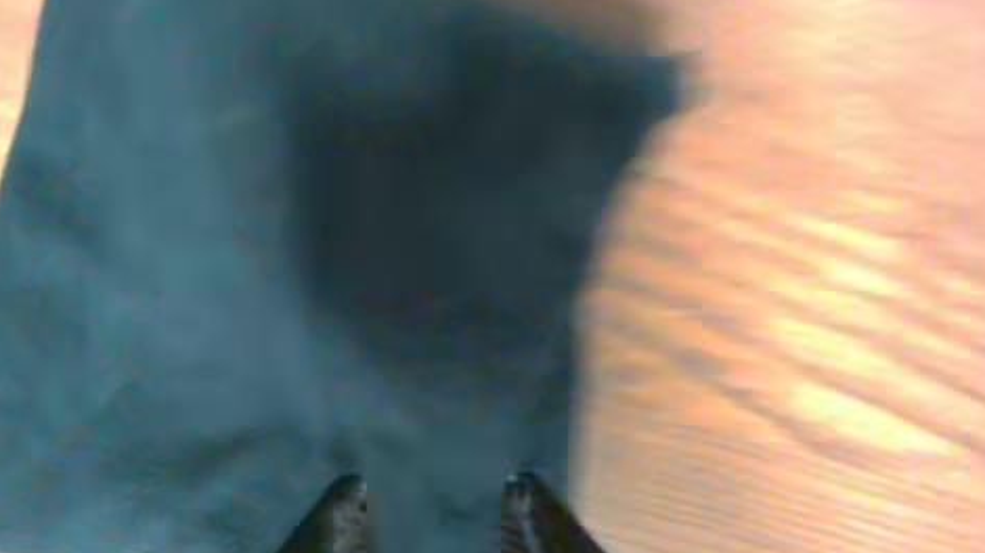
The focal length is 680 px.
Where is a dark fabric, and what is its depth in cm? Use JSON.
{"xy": [254, 315], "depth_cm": 17.9}
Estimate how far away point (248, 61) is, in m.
0.174
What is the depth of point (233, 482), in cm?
18.3
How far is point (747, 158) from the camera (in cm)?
20.3
